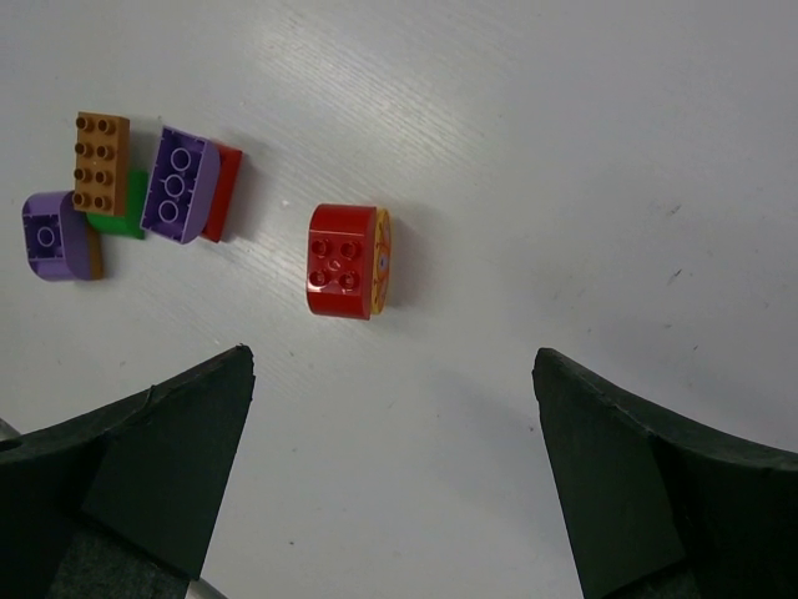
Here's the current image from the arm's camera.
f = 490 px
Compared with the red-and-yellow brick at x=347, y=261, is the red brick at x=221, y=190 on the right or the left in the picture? left
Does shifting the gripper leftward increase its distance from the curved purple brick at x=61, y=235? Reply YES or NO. NO
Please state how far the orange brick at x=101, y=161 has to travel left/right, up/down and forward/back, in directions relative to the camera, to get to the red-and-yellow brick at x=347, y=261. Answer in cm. right by 16.5 centimeters / down by 6.8 centimeters / back by 5.7 centimeters
